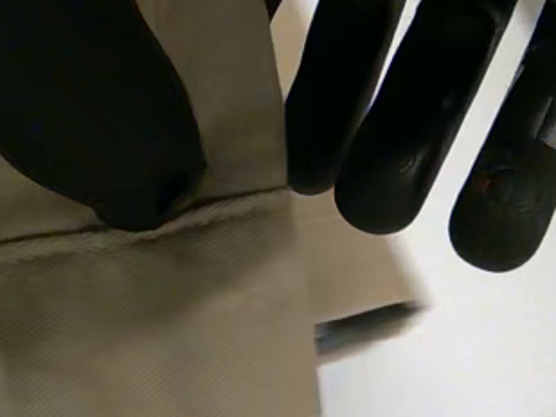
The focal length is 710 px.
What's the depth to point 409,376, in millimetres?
287 millimetres
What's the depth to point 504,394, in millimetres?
328 millimetres
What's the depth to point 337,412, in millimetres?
252 millimetres
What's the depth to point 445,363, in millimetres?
308 millimetres
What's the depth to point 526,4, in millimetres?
619 millimetres
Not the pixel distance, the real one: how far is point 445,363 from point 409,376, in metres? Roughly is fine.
0.03 metres
